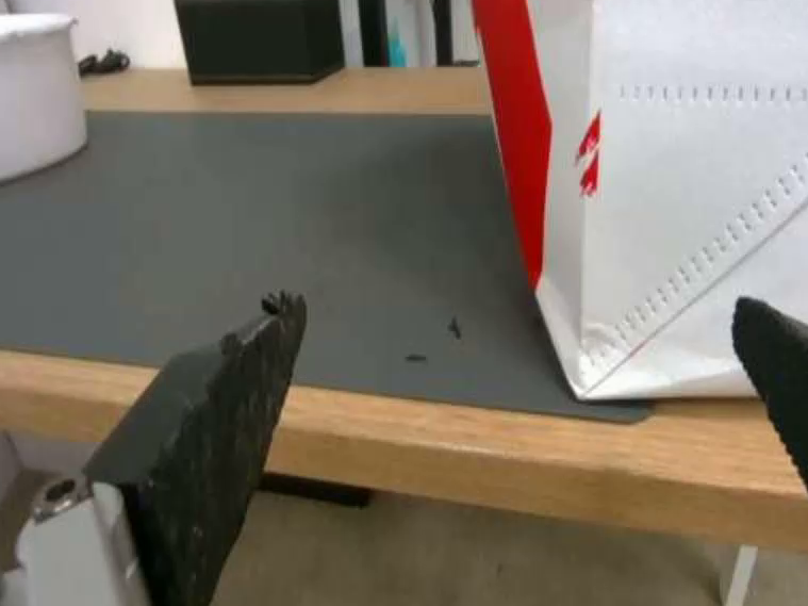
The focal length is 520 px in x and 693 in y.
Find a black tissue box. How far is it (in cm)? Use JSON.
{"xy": [248, 35], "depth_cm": 74.0}
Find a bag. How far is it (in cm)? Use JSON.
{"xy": [744, 113], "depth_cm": 18.3}
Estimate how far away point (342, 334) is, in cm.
27.6
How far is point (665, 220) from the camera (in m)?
0.198
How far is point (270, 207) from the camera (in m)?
0.410
